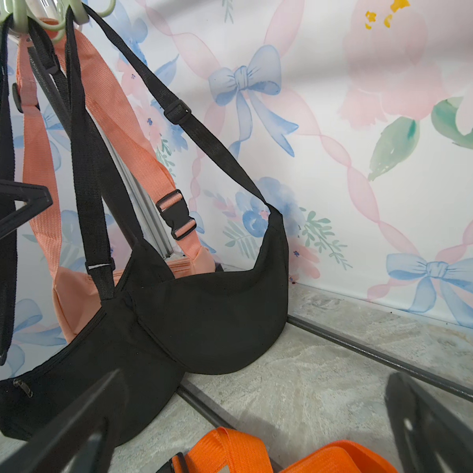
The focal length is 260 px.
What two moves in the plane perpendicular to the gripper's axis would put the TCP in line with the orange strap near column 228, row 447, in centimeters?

left 3.7, down 24.0

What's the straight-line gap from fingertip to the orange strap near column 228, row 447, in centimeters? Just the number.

26.4

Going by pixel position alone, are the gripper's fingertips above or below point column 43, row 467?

above

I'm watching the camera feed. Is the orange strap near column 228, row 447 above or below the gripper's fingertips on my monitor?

below

